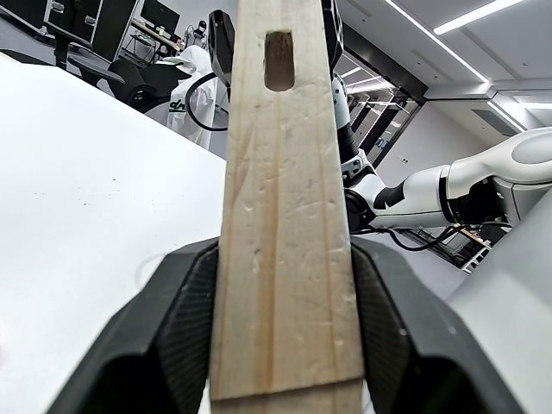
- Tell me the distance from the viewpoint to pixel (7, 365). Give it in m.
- 0.165 m.
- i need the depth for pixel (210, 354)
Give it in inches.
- 2.8 in.
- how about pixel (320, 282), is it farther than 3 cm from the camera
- Yes.
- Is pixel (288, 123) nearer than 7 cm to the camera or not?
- No.
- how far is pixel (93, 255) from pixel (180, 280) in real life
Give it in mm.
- 256 mm.
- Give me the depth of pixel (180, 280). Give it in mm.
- 64 mm.
